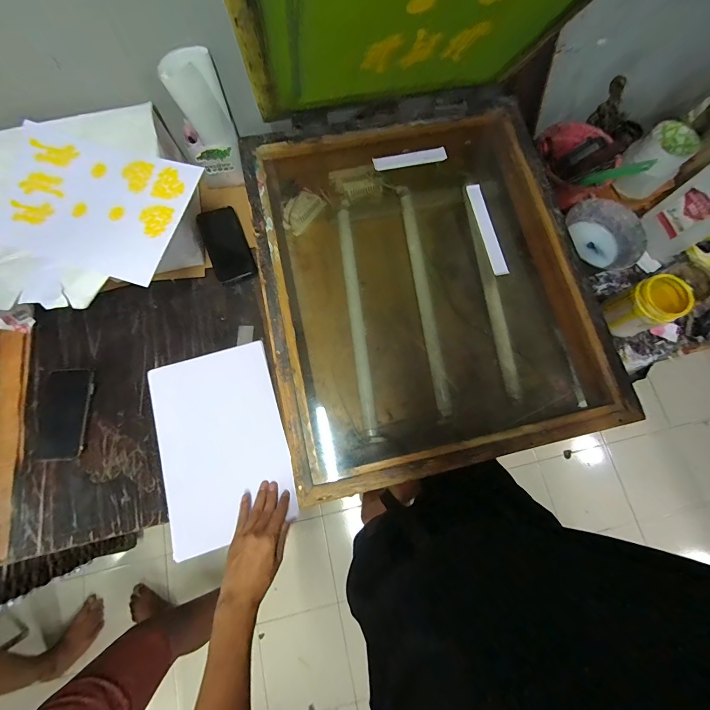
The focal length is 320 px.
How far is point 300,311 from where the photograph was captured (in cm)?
62.5

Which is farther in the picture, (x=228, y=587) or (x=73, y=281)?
(x=73, y=281)

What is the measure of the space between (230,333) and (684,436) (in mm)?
1810

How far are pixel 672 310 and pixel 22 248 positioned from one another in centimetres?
109.0

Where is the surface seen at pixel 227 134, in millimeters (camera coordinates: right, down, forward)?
(-242, -418, 612)

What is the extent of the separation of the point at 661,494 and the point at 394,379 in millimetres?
1517

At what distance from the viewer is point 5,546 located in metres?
0.527

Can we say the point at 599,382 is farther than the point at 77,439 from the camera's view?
No

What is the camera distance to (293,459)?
436 millimetres

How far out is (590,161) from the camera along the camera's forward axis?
63.6cm

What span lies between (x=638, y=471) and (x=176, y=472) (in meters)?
1.749

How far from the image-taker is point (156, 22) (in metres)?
0.567

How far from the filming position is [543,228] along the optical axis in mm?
540

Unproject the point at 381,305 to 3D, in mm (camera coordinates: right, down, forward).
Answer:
(52, -97, 635)

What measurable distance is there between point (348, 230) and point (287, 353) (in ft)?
0.943

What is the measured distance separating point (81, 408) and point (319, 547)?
98.1 cm

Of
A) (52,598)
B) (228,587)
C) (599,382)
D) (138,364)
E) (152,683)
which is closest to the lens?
(228,587)

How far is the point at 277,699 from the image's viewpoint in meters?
1.082

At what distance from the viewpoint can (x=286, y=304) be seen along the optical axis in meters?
0.489

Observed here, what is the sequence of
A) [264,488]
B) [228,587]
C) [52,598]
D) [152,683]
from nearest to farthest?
1. [228,587]
2. [264,488]
3. [152,683]
4. [52,598]

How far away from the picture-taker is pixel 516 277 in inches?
25.26

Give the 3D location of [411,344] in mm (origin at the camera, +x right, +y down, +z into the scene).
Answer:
(107, -19, 616)
